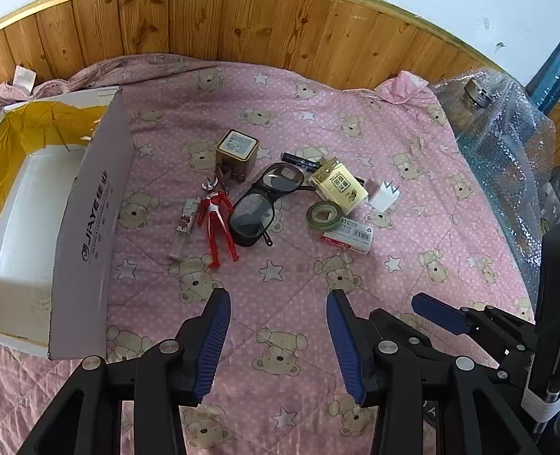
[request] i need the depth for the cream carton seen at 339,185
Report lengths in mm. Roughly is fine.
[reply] 368 millimeters.
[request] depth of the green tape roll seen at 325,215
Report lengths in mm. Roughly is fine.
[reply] 365 millimeters.
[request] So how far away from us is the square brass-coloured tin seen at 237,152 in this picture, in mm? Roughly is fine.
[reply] 332 millimeters.
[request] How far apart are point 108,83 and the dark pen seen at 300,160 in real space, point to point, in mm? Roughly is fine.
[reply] 389 millimeters.
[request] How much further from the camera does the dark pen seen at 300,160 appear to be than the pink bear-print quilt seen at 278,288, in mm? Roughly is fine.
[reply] 80 millimeters.
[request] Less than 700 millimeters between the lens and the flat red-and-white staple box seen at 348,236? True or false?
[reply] True.
